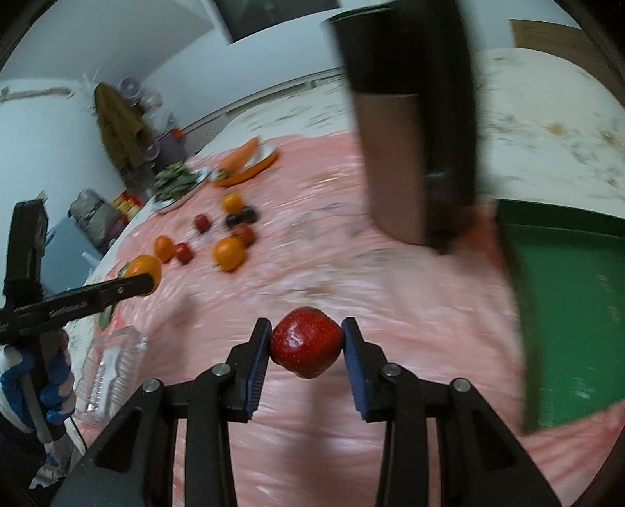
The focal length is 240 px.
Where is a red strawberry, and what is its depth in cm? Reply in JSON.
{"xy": [307, 340], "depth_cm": 10.1}
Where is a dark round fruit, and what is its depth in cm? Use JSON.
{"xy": [248, 213], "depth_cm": 33.0}
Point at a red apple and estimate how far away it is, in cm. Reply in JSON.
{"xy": [183, 252], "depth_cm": 32.0}
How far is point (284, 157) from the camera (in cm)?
46.3
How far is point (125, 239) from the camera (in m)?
0.459
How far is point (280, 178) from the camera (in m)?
0.399
